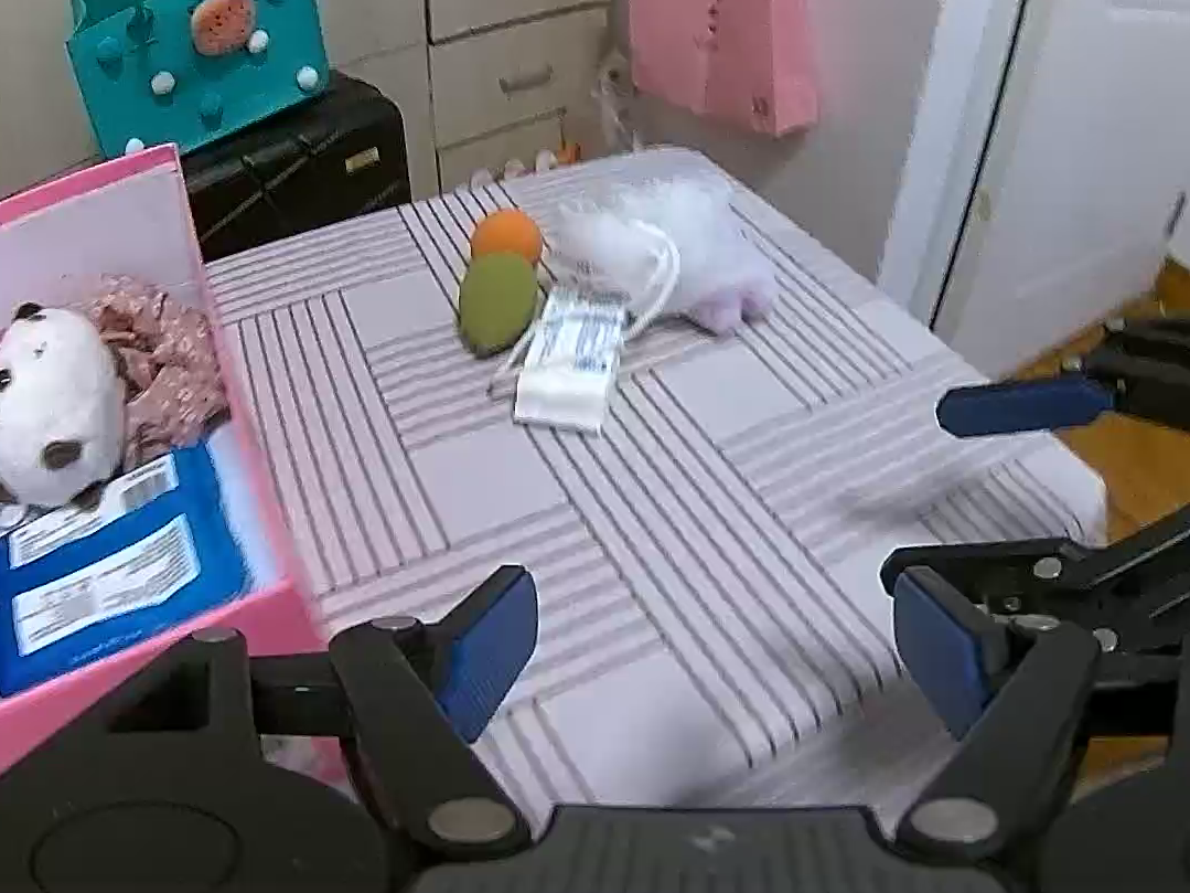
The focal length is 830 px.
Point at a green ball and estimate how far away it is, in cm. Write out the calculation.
Location: (499, 300)
Endpoints: (458, 304), (536, 304)
Apparent span = 536 − 458 = 78 px
Physical span ≈ 3.9 cm
Distance = focal length × physical span / apparent span = 830 × 3.9 / 78 = 41.5 cm
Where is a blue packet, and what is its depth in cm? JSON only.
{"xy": [110, 582], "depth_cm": 25.6}
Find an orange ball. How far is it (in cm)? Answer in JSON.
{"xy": [507, 234], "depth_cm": 43.2}
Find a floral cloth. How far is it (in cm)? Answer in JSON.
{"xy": [165, 355], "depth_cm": 31.5}
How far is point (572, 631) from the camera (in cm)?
29.6
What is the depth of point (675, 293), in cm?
39.8
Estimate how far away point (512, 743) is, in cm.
26.0
